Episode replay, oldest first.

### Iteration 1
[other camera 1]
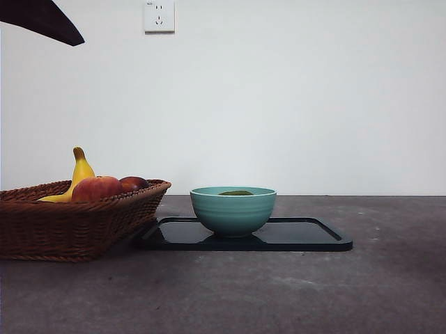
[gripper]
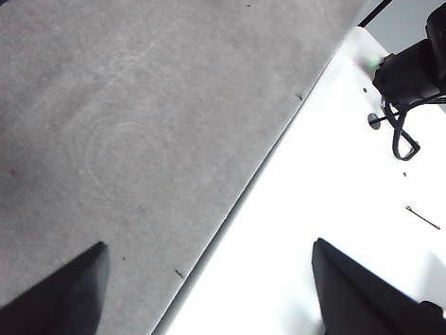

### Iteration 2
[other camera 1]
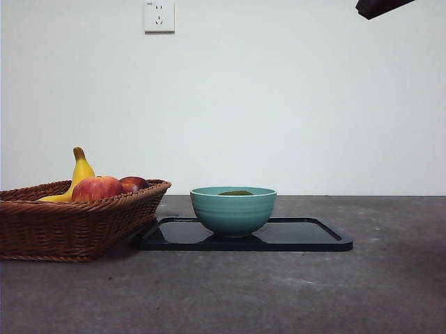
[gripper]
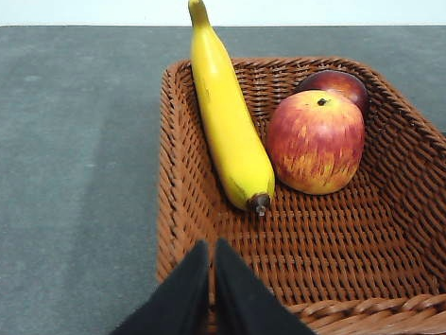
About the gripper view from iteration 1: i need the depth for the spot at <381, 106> I'd estimate 49.8 cm.
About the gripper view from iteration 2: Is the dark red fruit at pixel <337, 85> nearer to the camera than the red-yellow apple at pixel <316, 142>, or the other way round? The red-yellow apple is nearer the lens.
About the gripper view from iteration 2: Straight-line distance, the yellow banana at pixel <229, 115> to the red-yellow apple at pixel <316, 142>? My estimate is 7.4 cm.
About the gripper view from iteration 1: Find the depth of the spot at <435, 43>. Its depth is about 40.3 cm.
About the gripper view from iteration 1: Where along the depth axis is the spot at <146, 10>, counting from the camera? I'd estimate 37.3 cm.
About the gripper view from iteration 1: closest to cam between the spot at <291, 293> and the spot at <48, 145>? I'd say the spot at <48, 145>.
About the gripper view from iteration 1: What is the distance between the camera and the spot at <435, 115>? The depth is 54.8 cm.
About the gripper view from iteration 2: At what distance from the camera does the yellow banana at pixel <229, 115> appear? Approximately 33.1 cm.
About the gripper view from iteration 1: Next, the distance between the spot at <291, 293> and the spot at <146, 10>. About 27.9 cm apart.
